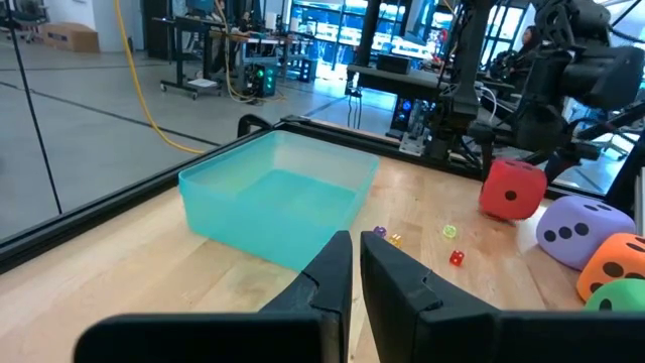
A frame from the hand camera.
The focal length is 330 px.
Along the gripper's pointing direction, the purple die located at <581, 221> lies ahead of the fingertips by 285mm.
Reaching the green die located at <619, 296> means the fingers travel 244mm right, 131mm down and 134mm forward.
The side offset from the fingertips to the purple die located at <581, 221> works out to 322mm right.
